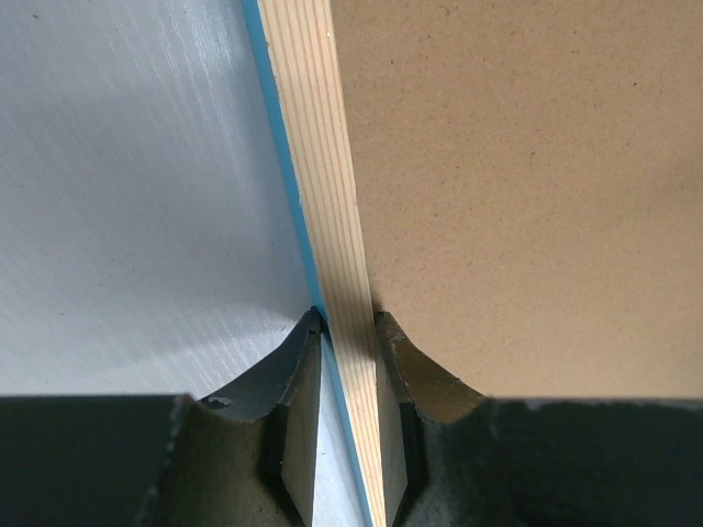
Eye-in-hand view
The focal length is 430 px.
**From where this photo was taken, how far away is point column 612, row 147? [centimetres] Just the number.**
14.8

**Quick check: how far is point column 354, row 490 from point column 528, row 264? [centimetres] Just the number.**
13.9

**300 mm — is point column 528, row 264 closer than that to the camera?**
yes

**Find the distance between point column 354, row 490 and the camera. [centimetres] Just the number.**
21.3

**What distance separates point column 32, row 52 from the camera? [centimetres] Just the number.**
8.7

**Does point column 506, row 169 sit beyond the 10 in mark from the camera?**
no

